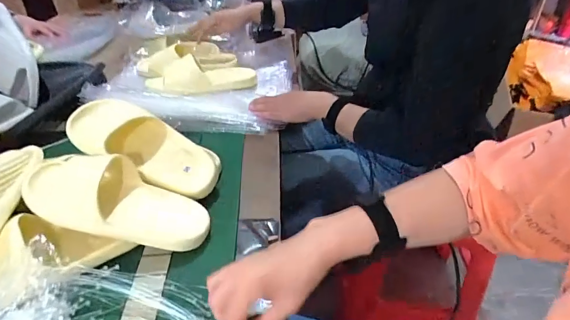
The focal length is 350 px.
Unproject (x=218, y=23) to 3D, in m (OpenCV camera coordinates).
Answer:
(-0.174, -0.354, 0.906)

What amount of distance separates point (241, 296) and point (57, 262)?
0.245 m

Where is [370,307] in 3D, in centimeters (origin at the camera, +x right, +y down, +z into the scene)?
(24.5, 42.3, 100.1)

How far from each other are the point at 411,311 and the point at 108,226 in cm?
82.1

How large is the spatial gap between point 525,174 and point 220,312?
299 mm

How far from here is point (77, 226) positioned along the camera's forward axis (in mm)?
437

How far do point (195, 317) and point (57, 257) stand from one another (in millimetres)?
181

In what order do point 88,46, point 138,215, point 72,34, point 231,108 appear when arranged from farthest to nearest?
point 72,34
point 88,46
point 231,108
point 138,215

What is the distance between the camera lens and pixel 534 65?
1562 millimetres

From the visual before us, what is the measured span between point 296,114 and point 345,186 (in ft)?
0.582

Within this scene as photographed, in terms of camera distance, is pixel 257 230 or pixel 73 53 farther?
pixel 73 53

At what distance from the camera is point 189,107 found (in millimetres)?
687

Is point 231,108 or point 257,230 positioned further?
point 231,108

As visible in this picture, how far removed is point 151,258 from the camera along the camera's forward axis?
0.459m

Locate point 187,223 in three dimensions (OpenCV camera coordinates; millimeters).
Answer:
(-132, 86, 472)

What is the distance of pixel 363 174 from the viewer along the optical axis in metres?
0.714

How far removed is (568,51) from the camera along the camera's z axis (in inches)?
64.25

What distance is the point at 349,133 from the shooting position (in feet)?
2.053

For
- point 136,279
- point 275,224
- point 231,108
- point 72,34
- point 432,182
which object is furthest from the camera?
point 72,34

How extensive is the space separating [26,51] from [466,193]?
80.5 cm

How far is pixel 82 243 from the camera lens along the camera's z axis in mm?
455

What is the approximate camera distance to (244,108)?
29.57 inches

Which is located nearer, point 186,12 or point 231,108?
point 231,108
